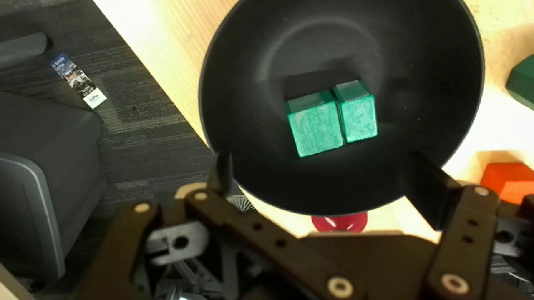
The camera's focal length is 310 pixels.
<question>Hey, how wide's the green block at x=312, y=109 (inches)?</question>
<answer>1.4 inches</answer>
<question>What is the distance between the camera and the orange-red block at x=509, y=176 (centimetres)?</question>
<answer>26.0 centimetres</answer>
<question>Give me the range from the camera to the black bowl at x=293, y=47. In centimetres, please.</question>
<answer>24.0 centimetres</answer>
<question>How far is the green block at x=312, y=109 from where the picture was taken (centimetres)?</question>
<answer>23.3 centimetres</answer>
